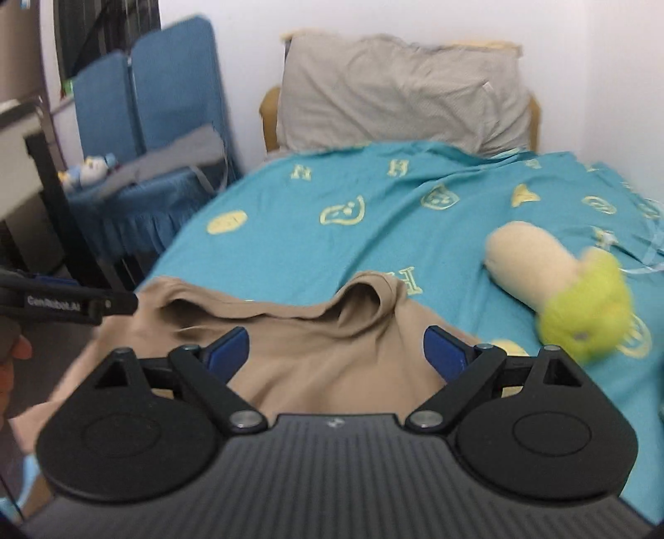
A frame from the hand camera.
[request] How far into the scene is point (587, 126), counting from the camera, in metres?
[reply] ~0.681 m
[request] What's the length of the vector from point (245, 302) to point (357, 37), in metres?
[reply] ~0.757 m
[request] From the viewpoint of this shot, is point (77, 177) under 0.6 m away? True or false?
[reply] false
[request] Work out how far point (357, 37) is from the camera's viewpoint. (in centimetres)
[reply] ~67.2 cm
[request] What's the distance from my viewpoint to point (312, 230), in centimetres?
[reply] ~43.7 cm
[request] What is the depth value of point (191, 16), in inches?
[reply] ~30.2 in
